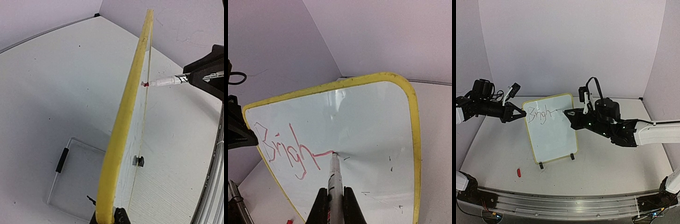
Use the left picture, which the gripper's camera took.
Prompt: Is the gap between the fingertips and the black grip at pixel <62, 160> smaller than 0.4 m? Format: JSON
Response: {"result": true}

